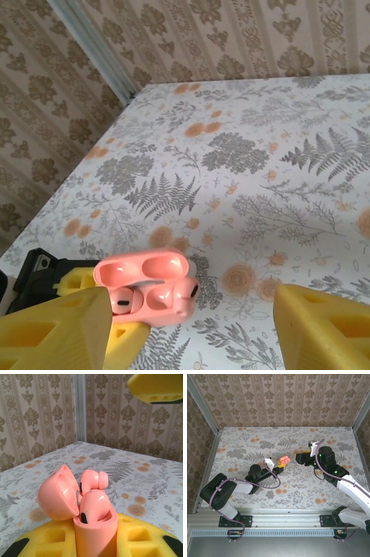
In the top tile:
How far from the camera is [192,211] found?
470 mm

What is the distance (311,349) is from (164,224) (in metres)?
0.417

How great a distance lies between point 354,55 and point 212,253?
39.4cm

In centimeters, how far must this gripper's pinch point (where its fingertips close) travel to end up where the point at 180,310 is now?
8.7

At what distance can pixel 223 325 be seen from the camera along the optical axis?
0.341 meters

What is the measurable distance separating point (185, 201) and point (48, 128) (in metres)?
0.457

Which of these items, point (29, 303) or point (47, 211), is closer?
point (29, 303)

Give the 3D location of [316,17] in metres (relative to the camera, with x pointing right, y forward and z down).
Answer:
(0.207, 0.466, -0.264)

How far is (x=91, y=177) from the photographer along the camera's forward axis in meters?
0.668

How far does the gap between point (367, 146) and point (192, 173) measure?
267 millimetres

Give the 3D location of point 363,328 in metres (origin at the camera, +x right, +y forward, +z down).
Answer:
(0.043, 0.071, 0.034)

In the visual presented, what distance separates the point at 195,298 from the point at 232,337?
18.5 cm

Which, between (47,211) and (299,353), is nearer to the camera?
(299,353)

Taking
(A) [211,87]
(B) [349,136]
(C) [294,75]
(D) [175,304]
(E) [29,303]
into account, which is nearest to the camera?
(D) [175,304]

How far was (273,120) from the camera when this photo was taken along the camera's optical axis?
51.4 cm

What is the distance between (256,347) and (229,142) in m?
0.330

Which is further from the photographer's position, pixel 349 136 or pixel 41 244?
pixel 41 244

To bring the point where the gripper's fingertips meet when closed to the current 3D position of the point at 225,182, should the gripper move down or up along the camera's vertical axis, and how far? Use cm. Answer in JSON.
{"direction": "up", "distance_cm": 3.9}

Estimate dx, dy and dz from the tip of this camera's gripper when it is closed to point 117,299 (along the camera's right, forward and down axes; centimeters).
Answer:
(-4.3, 8.8, 3.3)

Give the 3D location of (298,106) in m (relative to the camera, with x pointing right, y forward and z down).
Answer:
(0.194, 0.508, -0.133)

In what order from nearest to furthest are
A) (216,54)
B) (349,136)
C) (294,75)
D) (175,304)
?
(175,304) → (349,136) → (294,75) → (216,54)

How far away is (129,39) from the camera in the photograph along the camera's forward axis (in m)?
0.730

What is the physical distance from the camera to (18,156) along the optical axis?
70.5 cm

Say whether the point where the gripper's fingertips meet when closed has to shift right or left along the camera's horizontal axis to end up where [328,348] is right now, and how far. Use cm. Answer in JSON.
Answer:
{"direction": "right", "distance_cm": 2.7}

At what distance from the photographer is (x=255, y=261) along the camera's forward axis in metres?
0.372

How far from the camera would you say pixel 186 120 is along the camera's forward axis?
2.087 feet

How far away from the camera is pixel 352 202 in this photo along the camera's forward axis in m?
0.361
